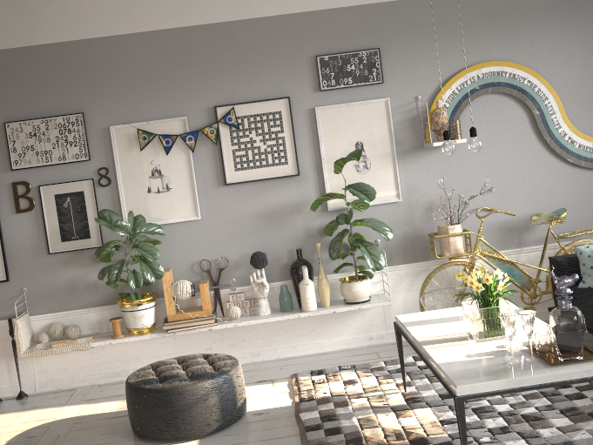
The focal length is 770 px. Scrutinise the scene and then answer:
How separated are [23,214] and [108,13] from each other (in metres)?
1.65

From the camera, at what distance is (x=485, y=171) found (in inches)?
237

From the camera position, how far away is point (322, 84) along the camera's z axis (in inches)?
231

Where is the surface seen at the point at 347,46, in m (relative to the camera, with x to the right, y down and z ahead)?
(0.39, -1.35, 5.86)

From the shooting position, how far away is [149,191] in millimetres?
5858

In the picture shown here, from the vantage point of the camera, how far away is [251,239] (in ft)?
19.6

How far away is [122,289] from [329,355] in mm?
1670

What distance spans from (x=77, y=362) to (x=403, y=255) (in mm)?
2654

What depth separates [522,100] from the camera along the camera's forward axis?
594cm

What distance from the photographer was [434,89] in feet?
19.5

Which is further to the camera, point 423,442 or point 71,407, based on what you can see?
point 71,407

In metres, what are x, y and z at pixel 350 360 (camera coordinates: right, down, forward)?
(0.40, 1.02, 5.74)

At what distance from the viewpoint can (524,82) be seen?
19.5 feet

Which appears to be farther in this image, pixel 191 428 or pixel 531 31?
pixel 531 31

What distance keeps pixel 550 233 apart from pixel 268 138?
7.69ft

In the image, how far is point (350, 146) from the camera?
5914mm

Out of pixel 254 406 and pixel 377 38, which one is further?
pixel 377 38

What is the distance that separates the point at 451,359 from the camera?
375cm

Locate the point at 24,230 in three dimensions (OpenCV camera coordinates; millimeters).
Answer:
(-2067, 59, 5853)

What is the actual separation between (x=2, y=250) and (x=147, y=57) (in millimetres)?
1830

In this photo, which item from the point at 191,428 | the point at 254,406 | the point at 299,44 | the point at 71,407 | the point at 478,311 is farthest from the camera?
the point at 299,44

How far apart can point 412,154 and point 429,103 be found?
0.42 metres

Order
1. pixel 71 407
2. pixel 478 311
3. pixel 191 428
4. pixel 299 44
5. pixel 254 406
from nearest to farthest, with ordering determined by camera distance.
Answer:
pixel 478 311 → pixel 191 428 → pixel 254 406 → pixel 71 407 → pixel 299 44
